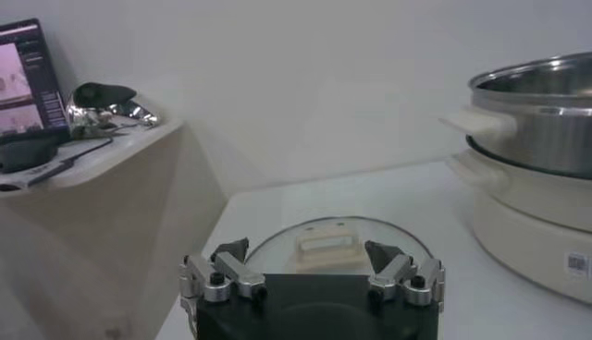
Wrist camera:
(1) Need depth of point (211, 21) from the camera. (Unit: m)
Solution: 0.629
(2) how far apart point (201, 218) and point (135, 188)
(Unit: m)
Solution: 0.184
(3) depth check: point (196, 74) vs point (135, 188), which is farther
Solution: point (135, 188)
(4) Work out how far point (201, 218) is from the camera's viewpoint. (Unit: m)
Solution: 0.802
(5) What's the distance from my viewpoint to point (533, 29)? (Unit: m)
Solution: 0.589
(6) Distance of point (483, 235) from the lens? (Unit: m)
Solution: 0.412
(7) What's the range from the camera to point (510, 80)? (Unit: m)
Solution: 0.428
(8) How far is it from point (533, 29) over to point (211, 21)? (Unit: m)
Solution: 0.642
